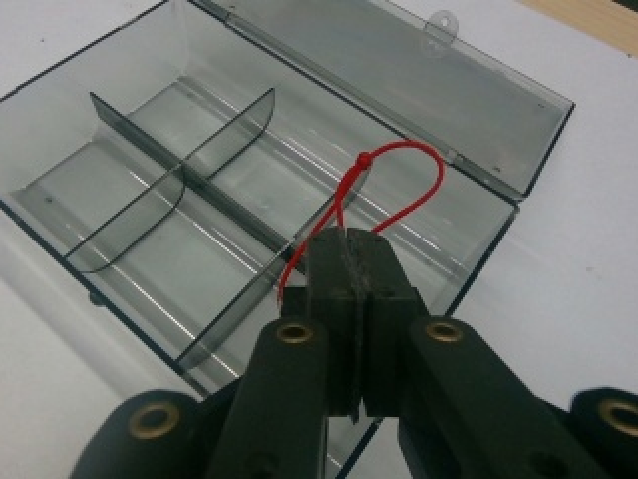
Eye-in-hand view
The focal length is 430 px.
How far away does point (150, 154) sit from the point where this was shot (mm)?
About 204 millimeters.

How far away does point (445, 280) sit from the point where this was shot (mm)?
About 197 millimeters.

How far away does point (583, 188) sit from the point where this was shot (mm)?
About 230 millimeters.

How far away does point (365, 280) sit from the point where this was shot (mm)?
About 84 millimeters.

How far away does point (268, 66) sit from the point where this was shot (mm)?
About 247 millimeters.

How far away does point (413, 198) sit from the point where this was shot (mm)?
About 216 millimeters.

